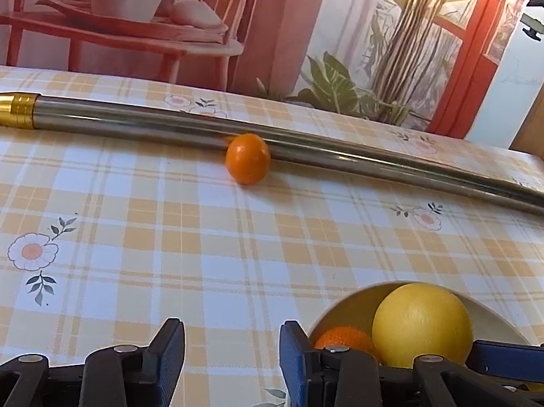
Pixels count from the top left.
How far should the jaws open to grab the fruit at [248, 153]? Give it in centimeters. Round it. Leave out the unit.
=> 3
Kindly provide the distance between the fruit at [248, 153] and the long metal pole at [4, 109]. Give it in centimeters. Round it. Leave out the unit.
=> 21
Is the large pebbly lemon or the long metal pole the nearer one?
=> large pebbly lemon
